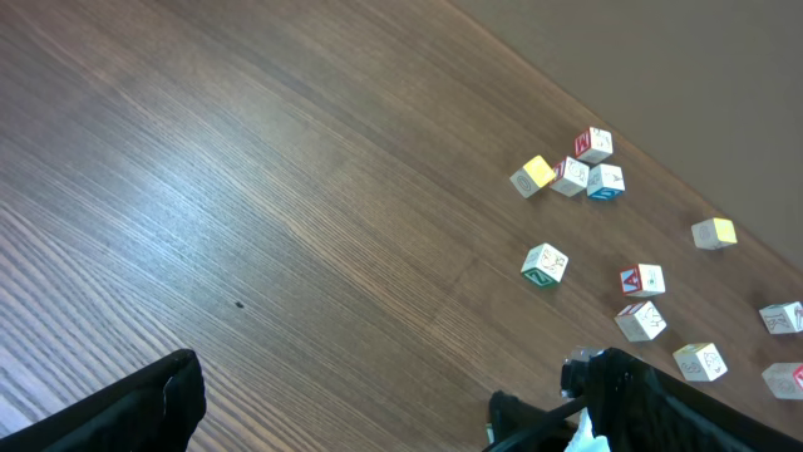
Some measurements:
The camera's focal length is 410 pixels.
Operator: The green-marked cube located at (x=547, y=261) wider than 2.1 inches?
Robot: No.
Operator: To reach the white cube located at (x=698, y=358), which way would the green-marked cube located at (x=547, y=261) need to slide across the image, right or left?
Robot: right
Operator: With respect to the picture, does the green-marked cube located at (x=547, y=261) head down or up to reach the white cube located at (x=698, y=358)?
Robot: down
